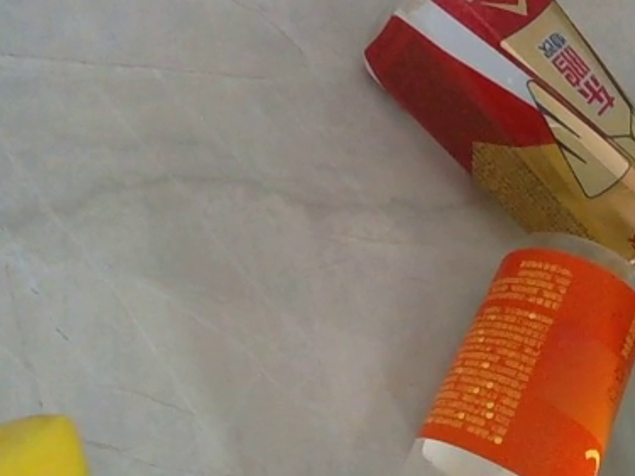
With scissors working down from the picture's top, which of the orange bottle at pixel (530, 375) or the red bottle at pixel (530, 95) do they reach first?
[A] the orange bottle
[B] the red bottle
B
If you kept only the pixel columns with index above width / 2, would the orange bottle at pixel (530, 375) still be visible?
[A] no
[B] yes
B
